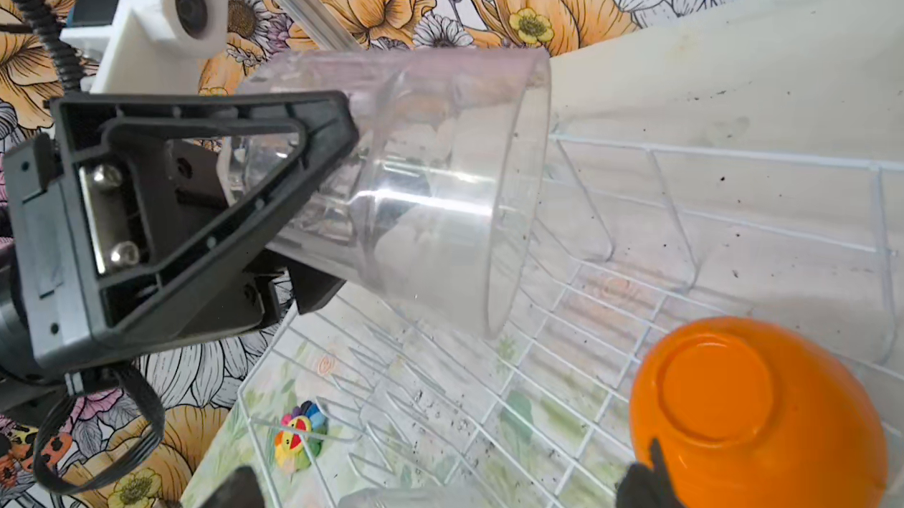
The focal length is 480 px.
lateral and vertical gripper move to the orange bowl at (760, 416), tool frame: 15 cm to the right, 8 cm down
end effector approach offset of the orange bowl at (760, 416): 9 cm
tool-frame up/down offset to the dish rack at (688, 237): 10 cm down
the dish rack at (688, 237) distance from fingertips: 35 cm
